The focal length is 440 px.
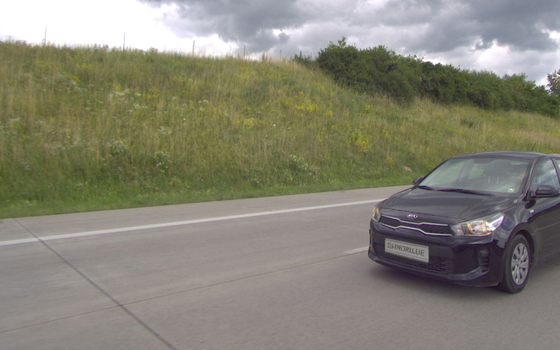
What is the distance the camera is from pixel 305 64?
39.6 meters

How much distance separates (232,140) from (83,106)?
6460 millimetres

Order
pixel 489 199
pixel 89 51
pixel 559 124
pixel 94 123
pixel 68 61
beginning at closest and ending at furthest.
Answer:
pixel 489 199, pixel 94 123, pixel 68 61, pixel 89 51, pixel 559 124

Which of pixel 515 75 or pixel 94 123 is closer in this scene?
pixel 94 123

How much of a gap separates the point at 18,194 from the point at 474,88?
49.0 metres

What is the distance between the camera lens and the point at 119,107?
19991 mm

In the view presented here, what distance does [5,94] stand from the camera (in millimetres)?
17633

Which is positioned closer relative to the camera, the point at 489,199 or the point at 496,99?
the point at 489,199

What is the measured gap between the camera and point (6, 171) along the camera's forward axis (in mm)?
13435

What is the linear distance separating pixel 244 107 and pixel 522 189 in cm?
2098

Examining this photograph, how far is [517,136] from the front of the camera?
133ft

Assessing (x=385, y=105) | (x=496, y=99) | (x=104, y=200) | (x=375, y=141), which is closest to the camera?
(x=104, y=200)

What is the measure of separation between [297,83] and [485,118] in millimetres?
23008

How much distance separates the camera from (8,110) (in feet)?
54.2

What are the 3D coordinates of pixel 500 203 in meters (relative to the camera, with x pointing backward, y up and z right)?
(-4.73, -0.29, 2.39)

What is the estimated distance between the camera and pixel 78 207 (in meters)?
10.7

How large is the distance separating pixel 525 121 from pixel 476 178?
50.8 metres

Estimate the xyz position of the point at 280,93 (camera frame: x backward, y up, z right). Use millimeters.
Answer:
(-29099, 5190, 58)

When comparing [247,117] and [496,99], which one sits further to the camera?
[496,99]

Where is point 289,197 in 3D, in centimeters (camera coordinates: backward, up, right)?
(-1325, -64, 30)

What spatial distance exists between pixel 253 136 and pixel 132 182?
7446mm

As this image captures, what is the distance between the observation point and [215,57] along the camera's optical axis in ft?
104

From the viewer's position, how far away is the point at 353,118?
29645 mm
